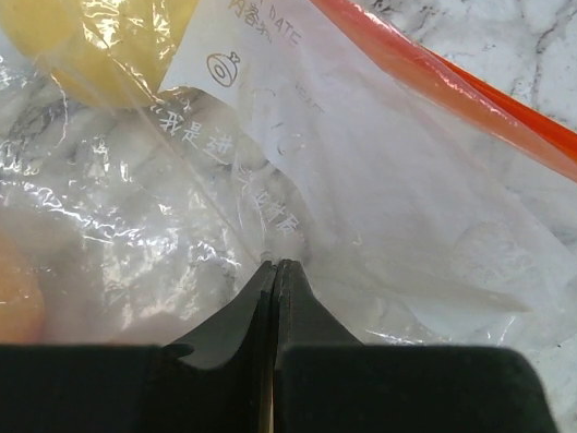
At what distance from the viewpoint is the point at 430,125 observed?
0.189 metres

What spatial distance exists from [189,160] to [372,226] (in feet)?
0.271

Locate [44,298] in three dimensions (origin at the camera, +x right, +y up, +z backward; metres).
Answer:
(-0.098, -0.033, -0.172)

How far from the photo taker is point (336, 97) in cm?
18.6

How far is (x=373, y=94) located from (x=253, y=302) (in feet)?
0.401

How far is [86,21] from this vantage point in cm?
15.7

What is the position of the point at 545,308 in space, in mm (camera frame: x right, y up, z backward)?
(115, -41, -186)

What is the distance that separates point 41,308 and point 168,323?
0.047 metres

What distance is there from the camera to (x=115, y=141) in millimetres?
179

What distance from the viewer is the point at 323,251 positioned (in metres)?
0.182

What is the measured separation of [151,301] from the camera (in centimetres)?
17.6

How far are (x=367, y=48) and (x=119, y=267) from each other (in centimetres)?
14.1

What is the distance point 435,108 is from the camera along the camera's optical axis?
19.0 centimetres

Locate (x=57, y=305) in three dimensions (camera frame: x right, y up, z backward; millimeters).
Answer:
(-93, -36, -174)

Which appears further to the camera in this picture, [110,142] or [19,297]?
[110,142]

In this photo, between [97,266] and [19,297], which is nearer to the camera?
[19,297]

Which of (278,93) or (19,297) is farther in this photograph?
(278,93)

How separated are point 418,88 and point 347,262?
8.3 cm

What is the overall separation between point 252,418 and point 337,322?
34 millimetres

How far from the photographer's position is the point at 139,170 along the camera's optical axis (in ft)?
0.587

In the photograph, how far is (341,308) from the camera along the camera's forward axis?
18.2 cm
